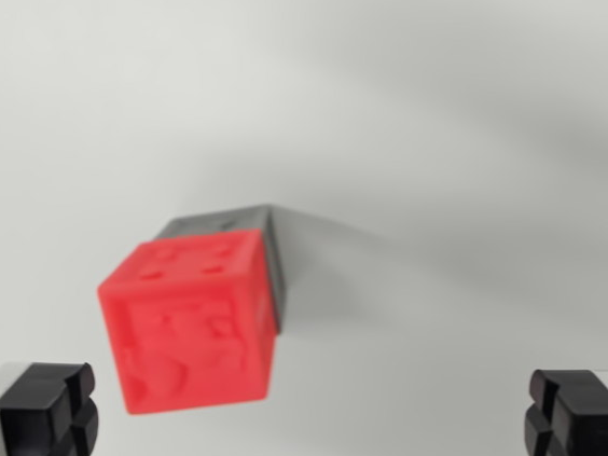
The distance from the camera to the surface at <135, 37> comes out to 281 millimetres.
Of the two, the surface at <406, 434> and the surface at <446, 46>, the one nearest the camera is the surface at <446, 46>.
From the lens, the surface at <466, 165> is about 292 millimetres away.
